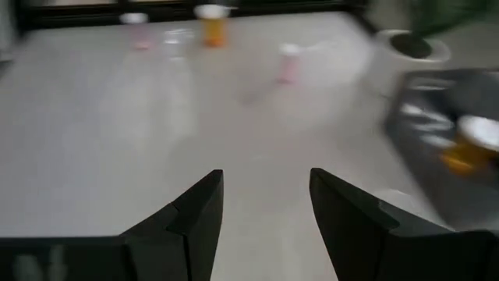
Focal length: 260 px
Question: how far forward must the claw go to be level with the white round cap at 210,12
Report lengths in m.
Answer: It's 0.427 m.

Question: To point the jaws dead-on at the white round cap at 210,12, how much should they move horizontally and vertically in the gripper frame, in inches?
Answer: Shift 3.2 in to the left and 4.4 in up.

